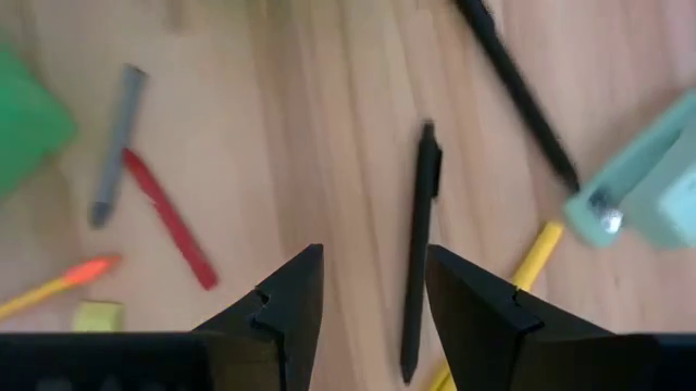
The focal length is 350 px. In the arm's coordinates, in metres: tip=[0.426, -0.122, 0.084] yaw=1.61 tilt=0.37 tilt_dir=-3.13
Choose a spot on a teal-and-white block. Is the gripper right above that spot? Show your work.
Teal-and-white block: pixel (646, 185)
Going straight down, the gripper lands at: (362, 234)
Gap right in the image ≈ 0.129 m
Gap up in the image ≈ 0.026 m
Image right, in the arm's axes = (cos(yaw), sin(yaw)) = (cos(1.61), sin(1.61)) = (-0.039, 0.999)
Image up, in the arm's axes = (-sin(yaw), cos(yaw)) = (-0.999, -0.039)
Move = gap right * image right + gap up * image up = 0.129 * (-0.039, 0.999) + 0.026 * (-0.999, -0.039) = (-0.031, 0.128) m
New position = tip + move = (0.426, -0.122) + (-0.031, 0.128) = (0.395, 0.006) m
Distance to move = sqrt((-0.031)^2 + 0.128^2) = 0.132 m
Lined up (within 0.02 m)? 0.132 >= 0.02, so no
